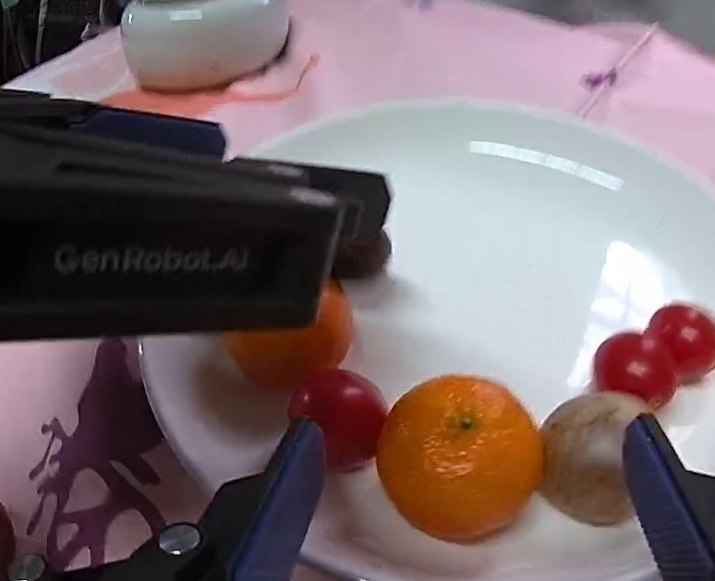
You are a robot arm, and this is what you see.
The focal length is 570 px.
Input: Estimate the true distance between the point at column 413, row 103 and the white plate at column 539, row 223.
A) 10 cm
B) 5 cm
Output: A) 10 cm
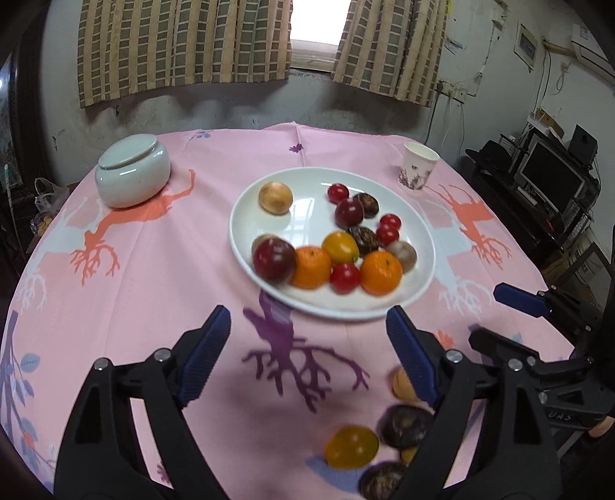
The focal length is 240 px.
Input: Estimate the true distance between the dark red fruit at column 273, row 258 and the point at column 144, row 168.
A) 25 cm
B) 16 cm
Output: A) 25 cm
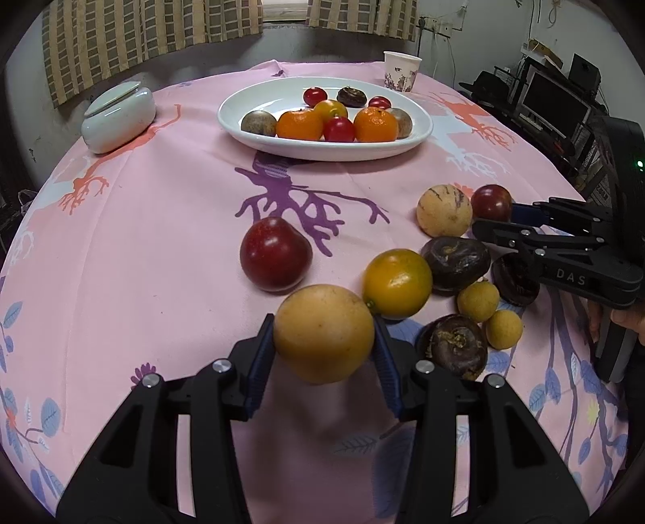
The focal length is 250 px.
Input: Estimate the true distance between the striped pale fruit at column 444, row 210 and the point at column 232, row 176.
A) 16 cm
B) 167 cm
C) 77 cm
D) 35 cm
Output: A) 16 cm
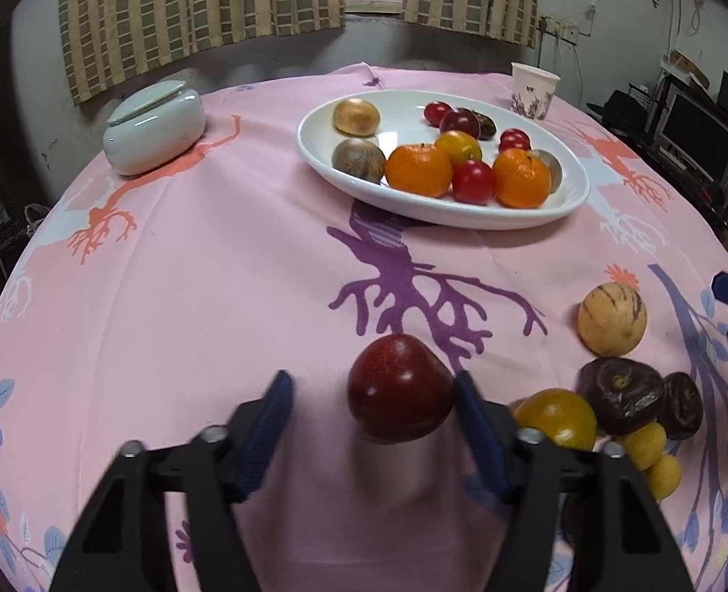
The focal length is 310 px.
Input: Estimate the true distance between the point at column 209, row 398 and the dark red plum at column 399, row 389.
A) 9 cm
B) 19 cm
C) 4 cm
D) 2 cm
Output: A) 9 cm
